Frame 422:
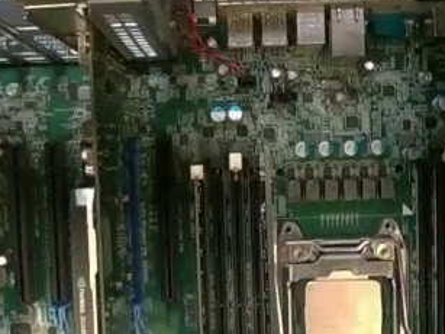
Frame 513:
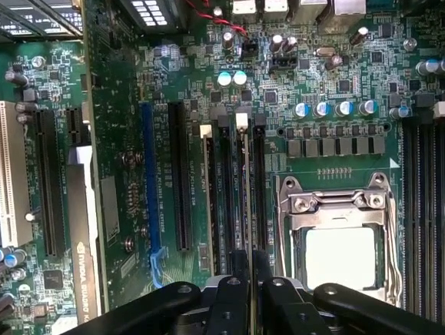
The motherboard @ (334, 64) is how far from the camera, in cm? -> around 17.4 centimeters
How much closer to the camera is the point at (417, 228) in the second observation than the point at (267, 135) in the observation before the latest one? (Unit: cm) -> 13.1 centimeters
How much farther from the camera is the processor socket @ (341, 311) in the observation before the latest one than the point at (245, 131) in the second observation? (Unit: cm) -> 13.6 centimeters
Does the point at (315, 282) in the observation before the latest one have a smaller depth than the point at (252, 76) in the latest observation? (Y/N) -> N
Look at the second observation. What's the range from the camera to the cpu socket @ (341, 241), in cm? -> around 18.5 centimeters
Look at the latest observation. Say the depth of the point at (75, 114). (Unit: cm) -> around 18.0 centimeters
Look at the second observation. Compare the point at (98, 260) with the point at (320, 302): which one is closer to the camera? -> the point at (320, 302)
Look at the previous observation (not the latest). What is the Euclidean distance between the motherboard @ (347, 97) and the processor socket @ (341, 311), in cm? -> around 11.8 centimeters
